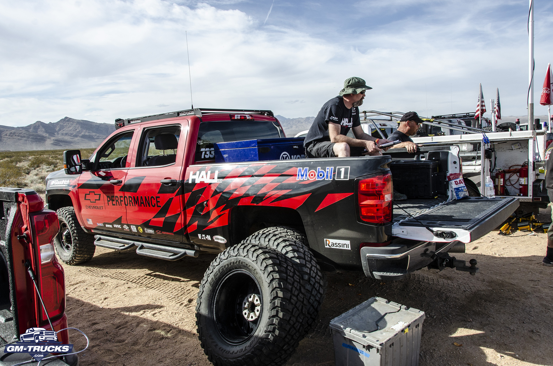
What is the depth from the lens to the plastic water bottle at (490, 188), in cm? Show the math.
Edges: (488, 176), (490, 198)
Real span parallel to the image plane: about 26.7 cm
Span in the image = sqrt((490 - 488)^2 + (198 - 176)^2) = 22 px
Focal length: about 370 px
Distance = focal length * real span / span in the image = 370 * 26.7 / 22 = 449.0 cm
